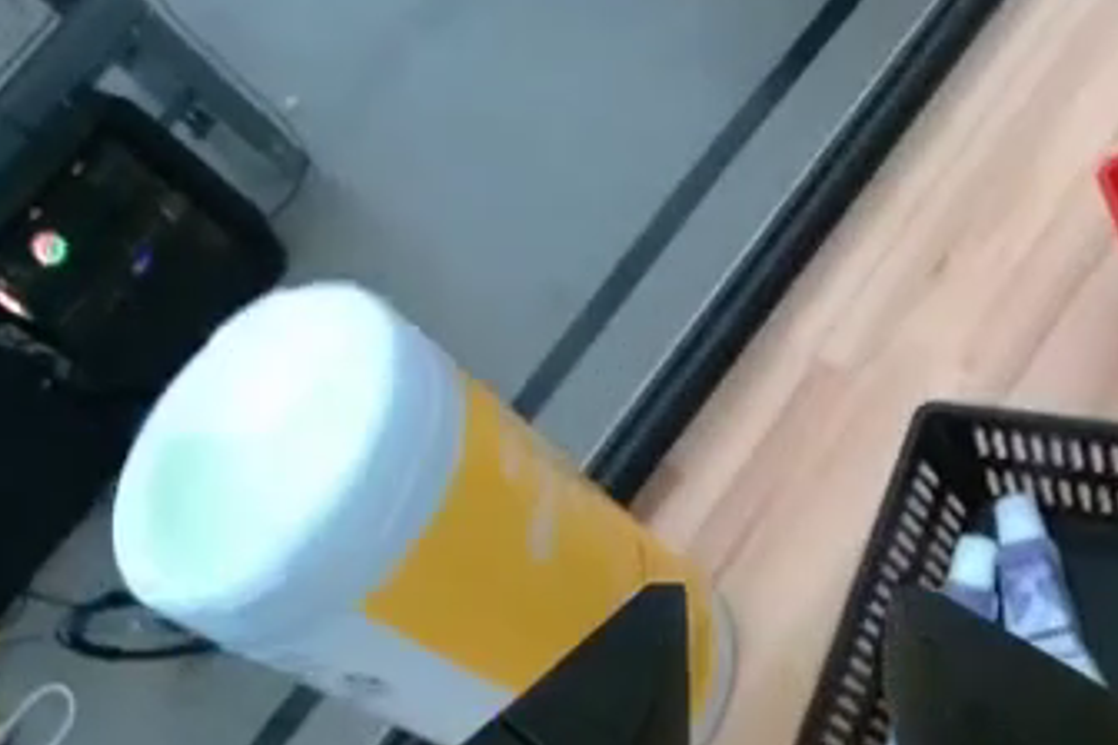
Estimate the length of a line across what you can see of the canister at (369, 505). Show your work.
Real span ≈ 22.6 cm
Endpoints: (158, 400), (729, 686)
Apparent span = sqrt((729 - 158)^2 + (686 - 400)^2) = 639 px
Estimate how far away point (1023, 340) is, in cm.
45.0
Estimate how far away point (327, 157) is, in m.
2.539
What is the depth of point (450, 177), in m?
2.271
